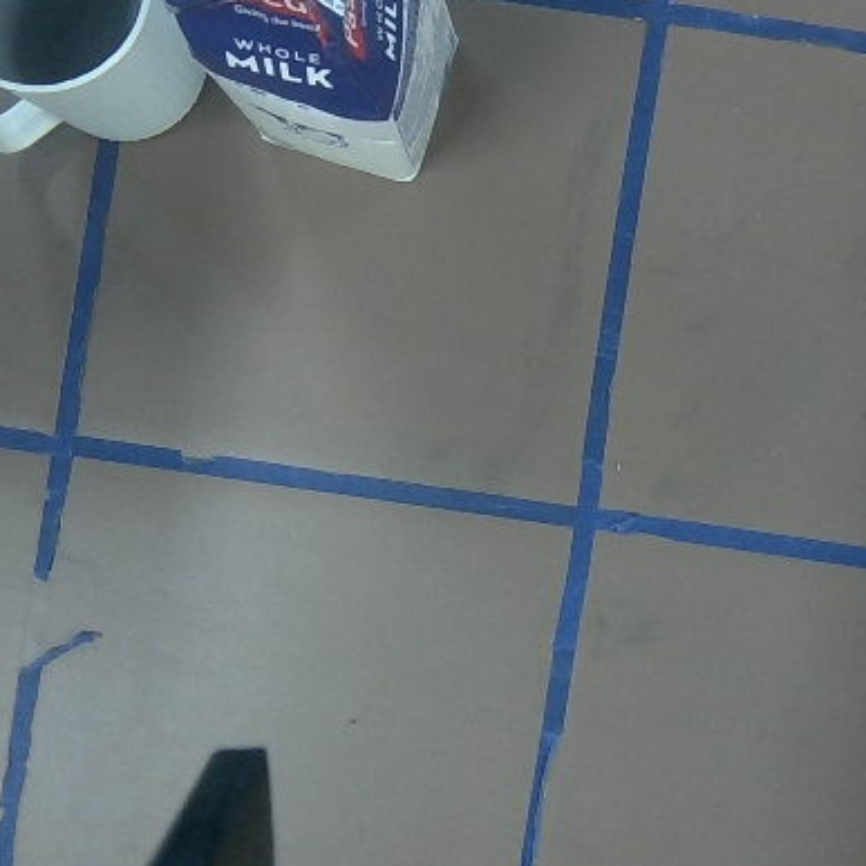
distance, fingertips to the cup located at (48, 14): 0.431 metres
